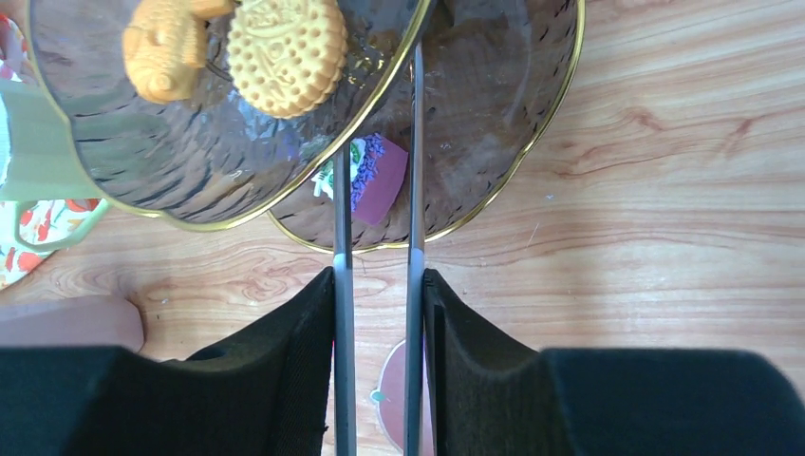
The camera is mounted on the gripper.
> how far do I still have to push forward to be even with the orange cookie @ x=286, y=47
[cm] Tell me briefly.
About 5 centimeters.
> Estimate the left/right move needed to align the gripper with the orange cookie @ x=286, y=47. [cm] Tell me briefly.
3 centimeters to the left, approximately.
